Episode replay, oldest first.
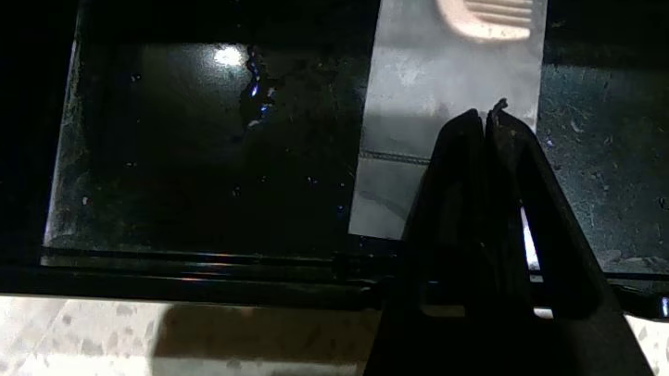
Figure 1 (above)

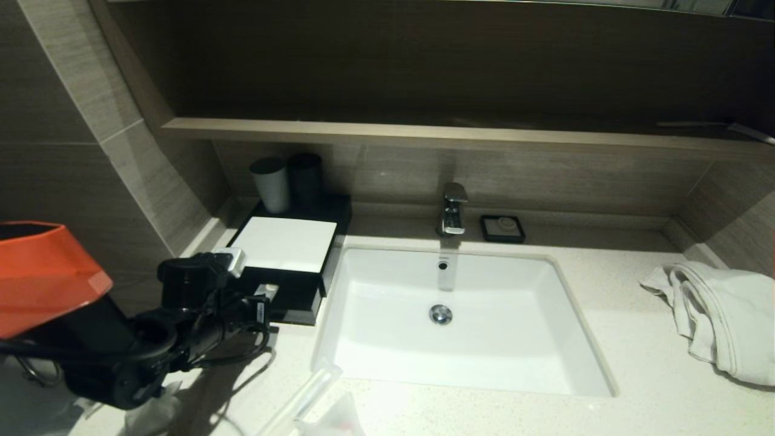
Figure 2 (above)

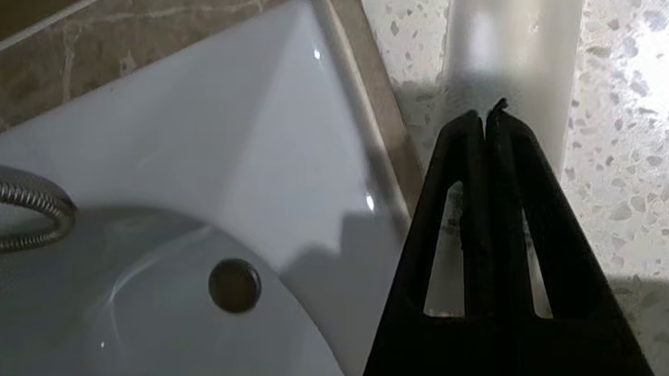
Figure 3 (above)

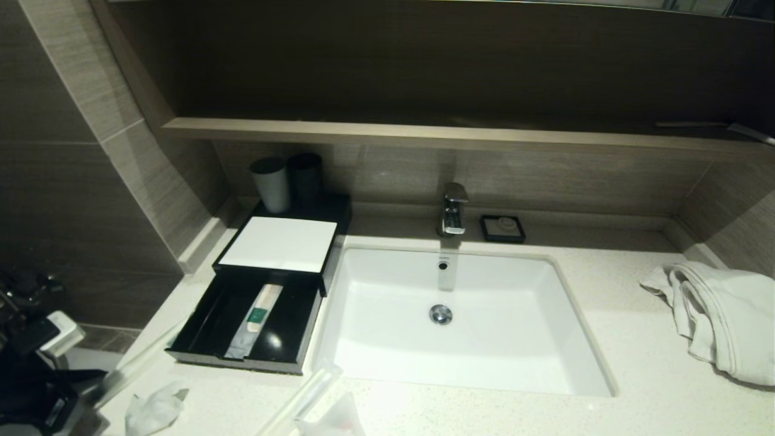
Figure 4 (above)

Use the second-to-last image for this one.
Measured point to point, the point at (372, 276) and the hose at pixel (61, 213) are 26.3 centimetres apart.
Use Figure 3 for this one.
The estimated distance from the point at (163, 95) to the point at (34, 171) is 14.1 centimetres.
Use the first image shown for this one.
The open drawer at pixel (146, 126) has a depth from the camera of 15.4 centimetres.
